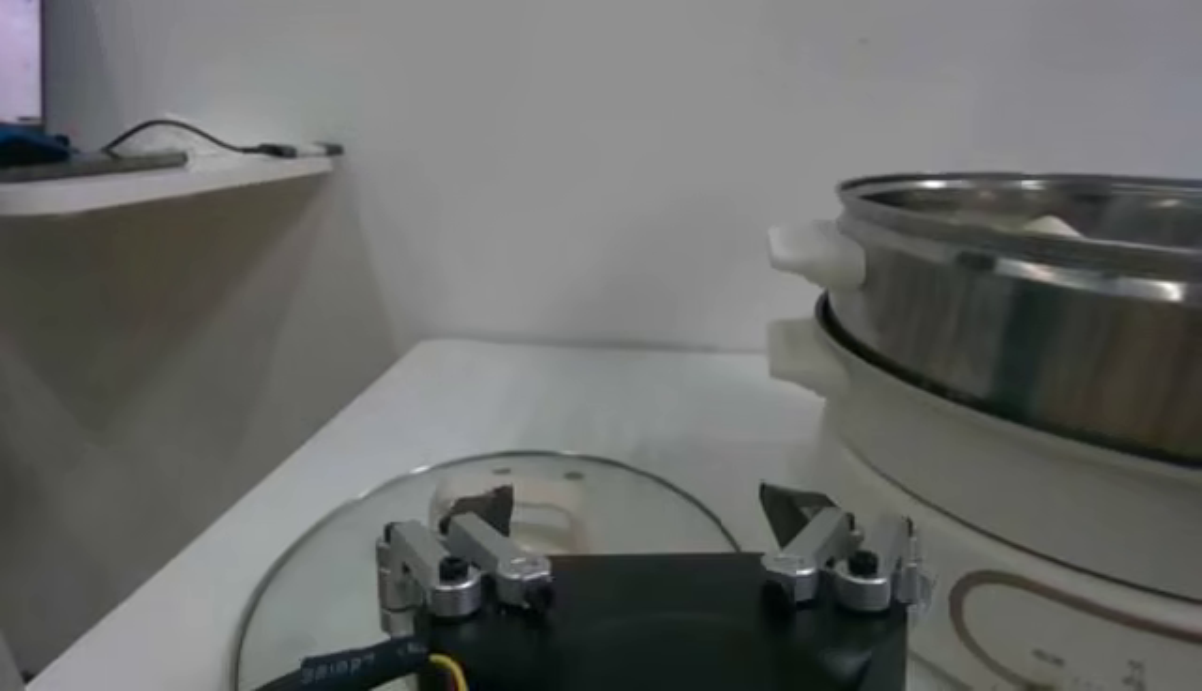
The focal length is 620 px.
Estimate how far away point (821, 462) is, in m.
0.366
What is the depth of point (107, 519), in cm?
91.5
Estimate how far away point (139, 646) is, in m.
0.319
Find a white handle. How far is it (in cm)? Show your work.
Pixel: (812, 250)
Endpoints: (770, 255), (862, 255)
Size in pixels = 862 - 770 = 92 px
True size ≈ 4.4 cm
Distance from the camera = focal length × true size / size in pixels = 620 × 4.4 / 92 = 29.7 cm
